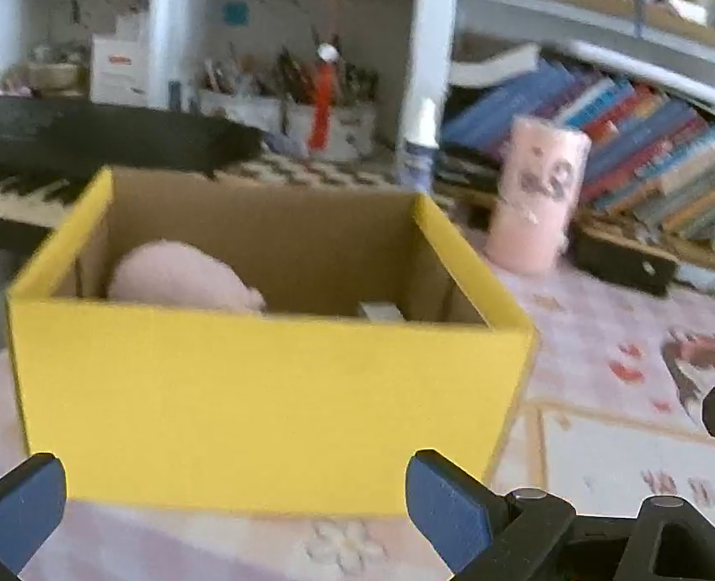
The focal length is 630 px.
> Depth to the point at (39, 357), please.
~244 mm
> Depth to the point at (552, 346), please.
~532 mm
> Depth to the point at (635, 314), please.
~633 mm
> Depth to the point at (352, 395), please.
~274 mm
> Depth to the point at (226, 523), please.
~294 mm
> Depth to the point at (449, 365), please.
~276 mm
